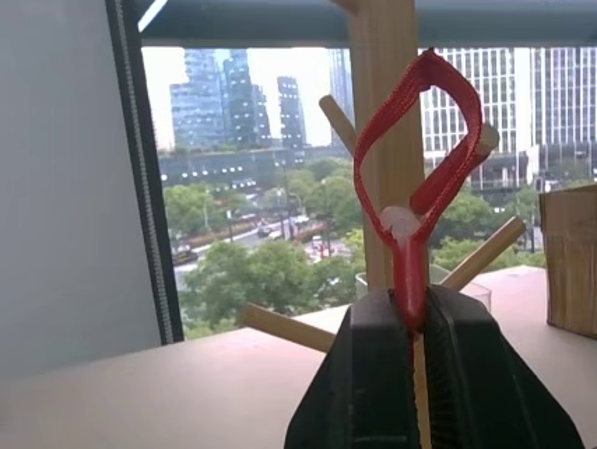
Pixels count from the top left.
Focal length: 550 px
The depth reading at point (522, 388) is seven centimetres.
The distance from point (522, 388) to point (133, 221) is seventy-eight centimetres.
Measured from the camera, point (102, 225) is seventy-seven centimetres away.
